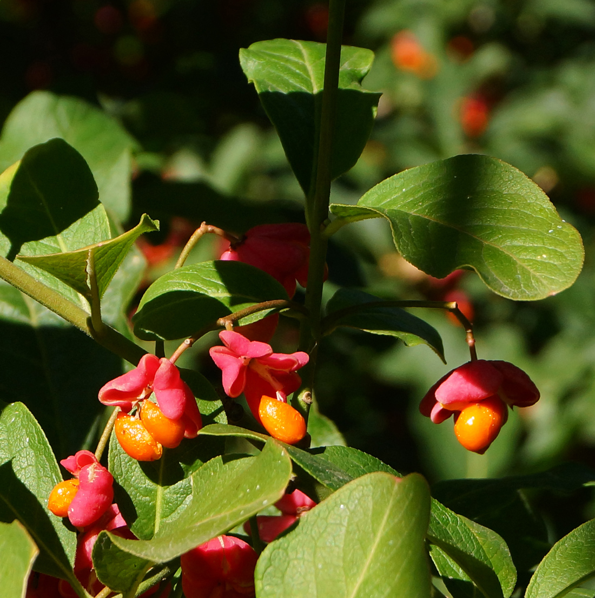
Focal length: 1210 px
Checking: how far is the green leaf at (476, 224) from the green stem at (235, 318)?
3.2 cm
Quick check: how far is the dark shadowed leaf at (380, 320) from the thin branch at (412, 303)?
1.0 cm
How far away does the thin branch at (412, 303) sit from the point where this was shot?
16.0 cm
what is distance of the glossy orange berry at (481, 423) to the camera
16.5 cm
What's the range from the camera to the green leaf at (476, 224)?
15.0 cm
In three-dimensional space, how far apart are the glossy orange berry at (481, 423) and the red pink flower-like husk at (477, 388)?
0.5 cm
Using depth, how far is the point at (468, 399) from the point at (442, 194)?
2.9 cm
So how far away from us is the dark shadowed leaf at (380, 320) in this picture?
16.9 cm
